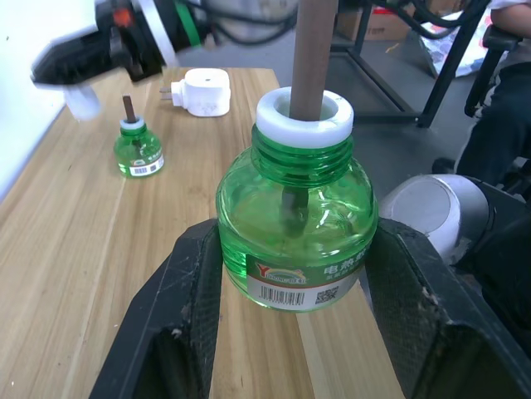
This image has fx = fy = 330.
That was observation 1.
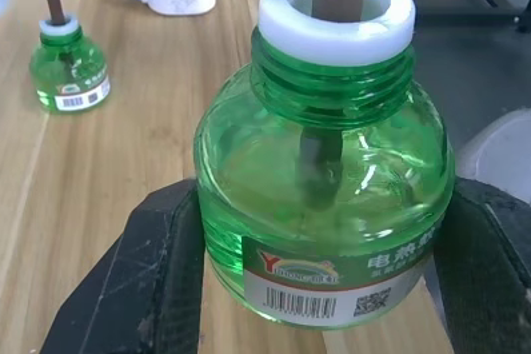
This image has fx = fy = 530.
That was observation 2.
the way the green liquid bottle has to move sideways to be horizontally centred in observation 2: right.
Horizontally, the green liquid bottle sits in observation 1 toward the left.
